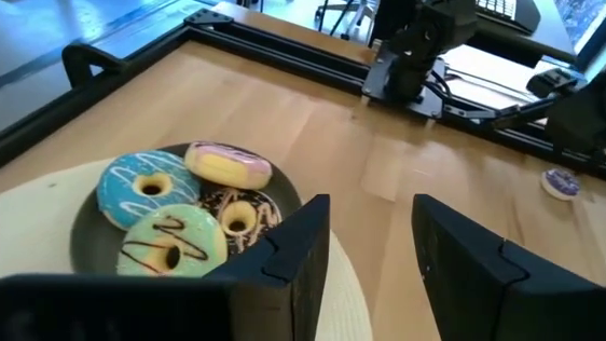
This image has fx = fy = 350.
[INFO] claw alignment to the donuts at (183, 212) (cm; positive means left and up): (+12.5, -8.2)
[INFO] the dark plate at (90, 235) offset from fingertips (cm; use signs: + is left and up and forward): (+21.4, -11.1, +15.1)
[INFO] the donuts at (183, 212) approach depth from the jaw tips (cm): 14.0
